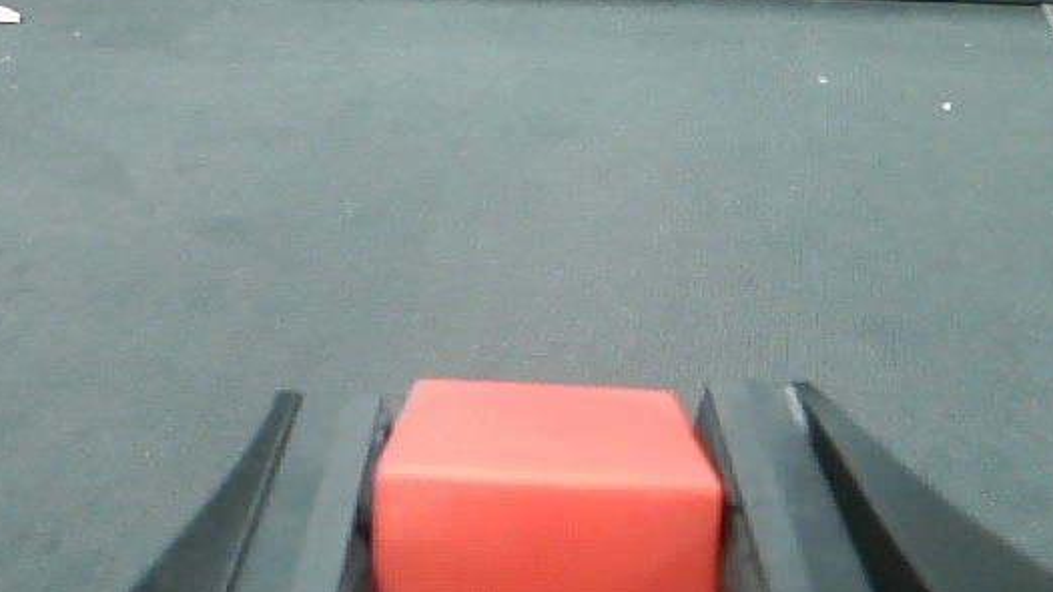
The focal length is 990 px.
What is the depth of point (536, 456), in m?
0.10
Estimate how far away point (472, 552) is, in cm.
9.3
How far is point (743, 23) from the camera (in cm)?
89.0
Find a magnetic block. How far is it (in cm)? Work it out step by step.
Location: (546, 516)
Edge pixels: (372, 538), (719, 538)
Span in the image = 719 − 372 = 347 px
True span ≈ 3.2 cm
Depth = focal length × true span / span in the image = 990 × 3.2 / 347 = 9.1 cm
